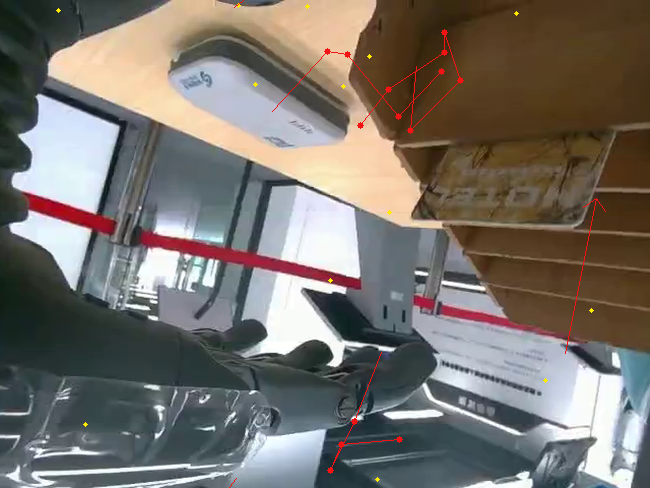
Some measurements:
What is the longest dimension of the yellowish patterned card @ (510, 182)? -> 48 mm
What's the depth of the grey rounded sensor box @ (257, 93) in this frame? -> 297 mm
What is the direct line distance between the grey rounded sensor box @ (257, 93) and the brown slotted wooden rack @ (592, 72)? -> 219 mm
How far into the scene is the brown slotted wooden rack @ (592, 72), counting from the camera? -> 122 mm
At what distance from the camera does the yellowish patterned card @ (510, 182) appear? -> 124 mm
